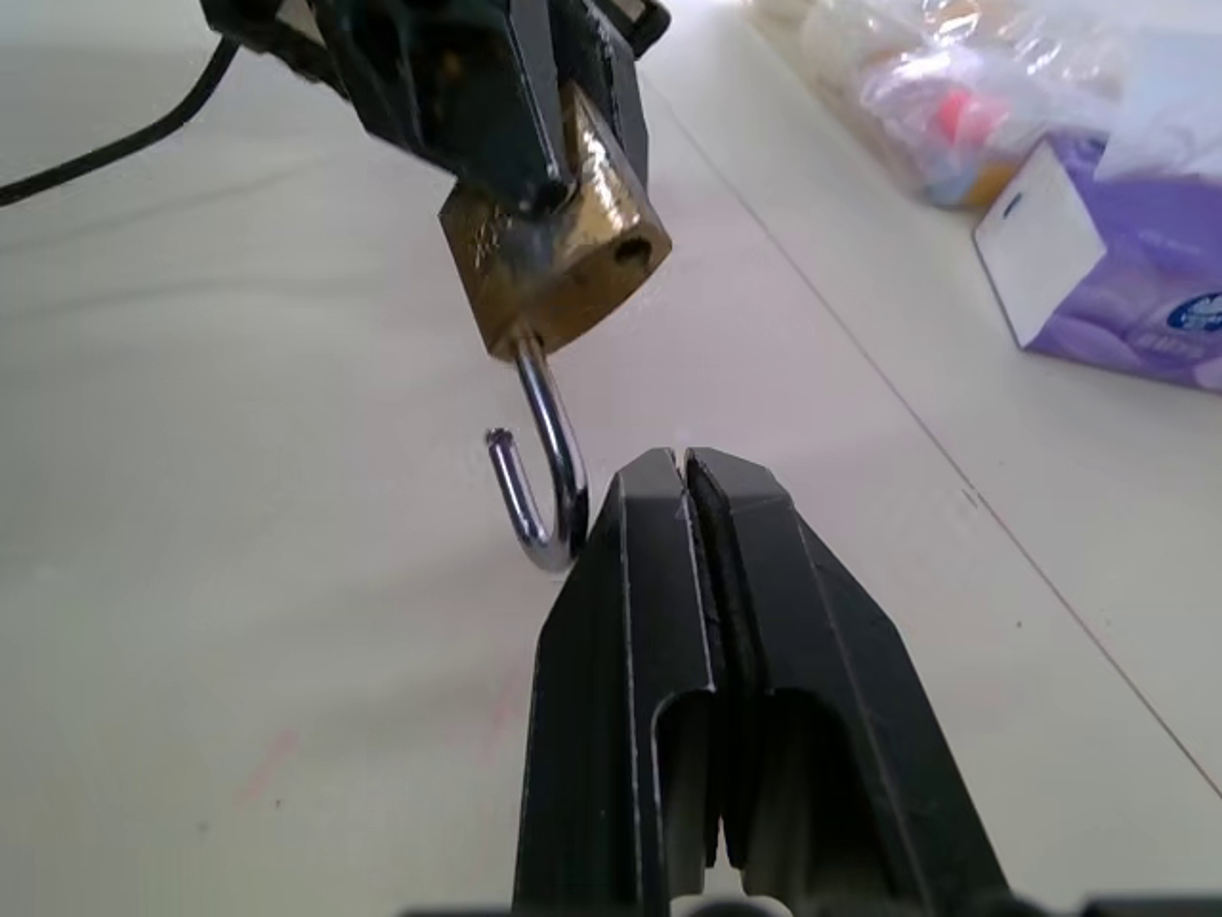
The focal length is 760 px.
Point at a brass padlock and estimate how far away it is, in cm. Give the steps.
Location: (545, 277)
Edges: (470, 300), (630, 166)
Apparent size = √((630 − 470)² + (300 − 166)²) = 209 px
True size ≈ 2.9 cm
Depth = focal length × true size / apparent size = 760 × 2.9 / 209 = 10.5 cm
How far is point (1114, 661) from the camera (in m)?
0.231
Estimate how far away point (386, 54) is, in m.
0.102
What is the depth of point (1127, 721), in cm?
21.8
